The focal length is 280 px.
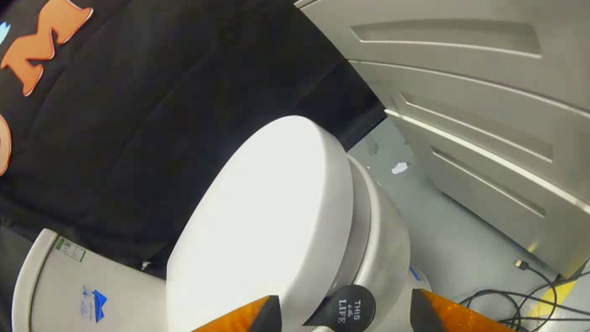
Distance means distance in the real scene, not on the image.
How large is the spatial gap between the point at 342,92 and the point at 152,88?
673 mm

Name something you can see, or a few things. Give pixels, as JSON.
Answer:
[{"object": "loose cables", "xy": [555, 300]}, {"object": "closed lid", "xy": [260, 223]}]

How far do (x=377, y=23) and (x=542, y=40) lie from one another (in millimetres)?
167

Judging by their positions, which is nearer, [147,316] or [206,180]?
[147,316]

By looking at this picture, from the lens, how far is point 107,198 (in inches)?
35.53

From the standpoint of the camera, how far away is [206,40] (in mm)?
760

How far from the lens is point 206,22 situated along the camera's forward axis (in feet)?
2.385

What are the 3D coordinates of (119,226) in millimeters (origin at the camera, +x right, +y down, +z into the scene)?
(-771, 263, 987)

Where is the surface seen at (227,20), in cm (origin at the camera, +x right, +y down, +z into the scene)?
(-23.3, -52.8, 74.6)

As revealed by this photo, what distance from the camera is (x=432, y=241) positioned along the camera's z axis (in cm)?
51.6

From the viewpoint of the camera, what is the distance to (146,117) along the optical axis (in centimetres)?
81.5

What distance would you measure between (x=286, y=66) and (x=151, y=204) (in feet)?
2.540

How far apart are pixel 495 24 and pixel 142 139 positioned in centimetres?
97.5

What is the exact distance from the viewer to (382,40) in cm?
25.1

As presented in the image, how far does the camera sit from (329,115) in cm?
103.0

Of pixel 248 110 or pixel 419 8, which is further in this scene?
pixel 248 110

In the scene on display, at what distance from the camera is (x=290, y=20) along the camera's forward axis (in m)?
0.801

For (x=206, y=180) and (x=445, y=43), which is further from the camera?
(x=206, y=180)
